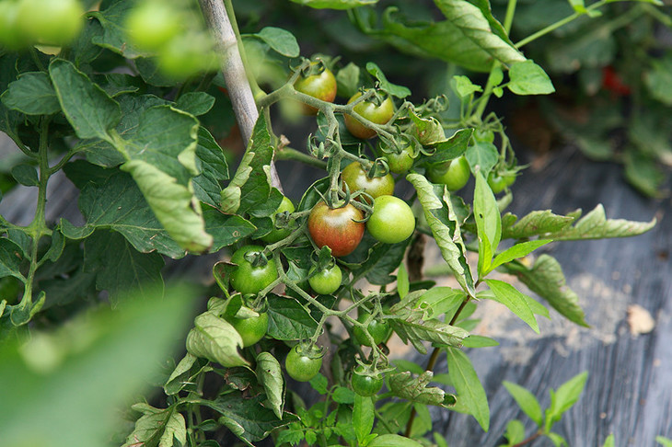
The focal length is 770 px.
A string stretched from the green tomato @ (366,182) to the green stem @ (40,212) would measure 18.3 centimeters.
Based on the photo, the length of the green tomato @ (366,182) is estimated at 3.1 centimeters.
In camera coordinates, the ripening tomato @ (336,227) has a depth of 41.3 centimeters.
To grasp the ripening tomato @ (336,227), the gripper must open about 3.1 centimeters.
